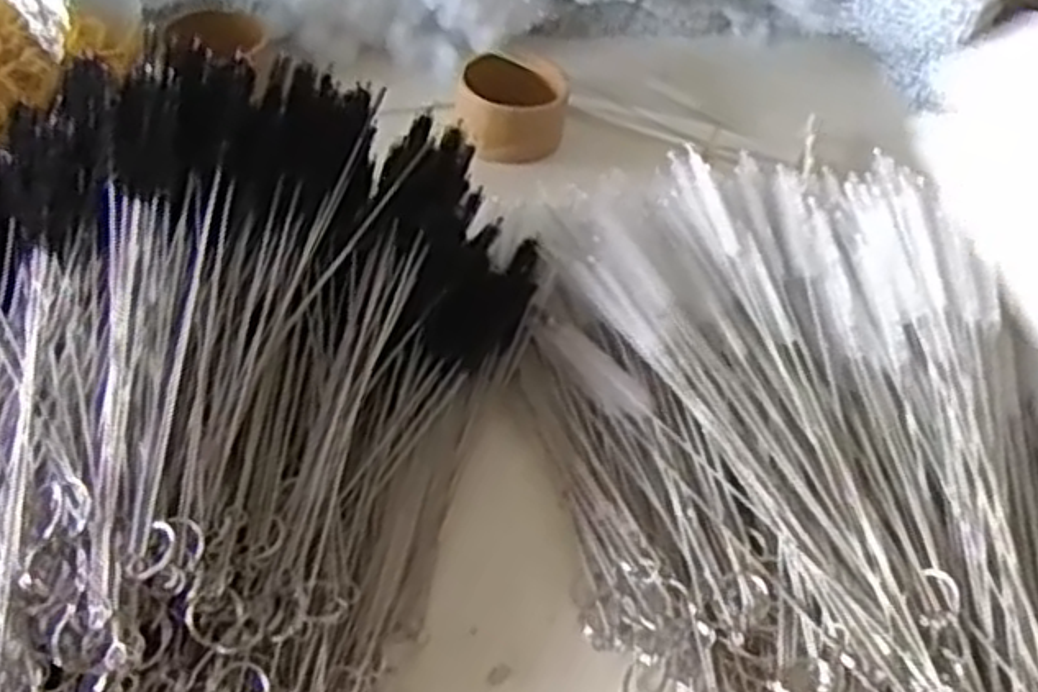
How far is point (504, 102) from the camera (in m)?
0.77
